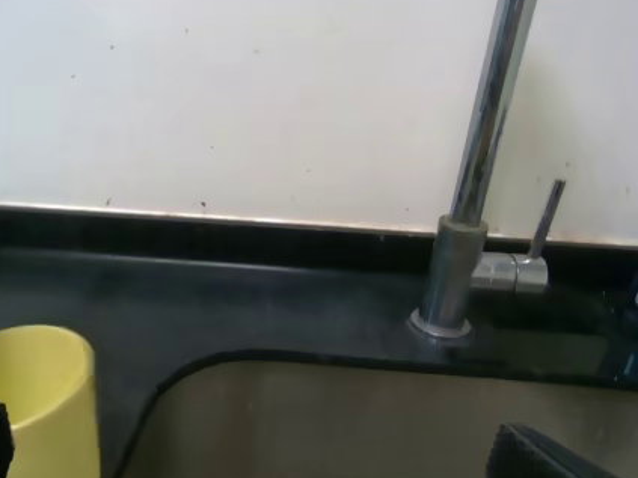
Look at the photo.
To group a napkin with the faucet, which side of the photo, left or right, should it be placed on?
right
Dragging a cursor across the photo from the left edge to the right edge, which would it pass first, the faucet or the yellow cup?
the yellow cup
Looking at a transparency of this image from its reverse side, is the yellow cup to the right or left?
right
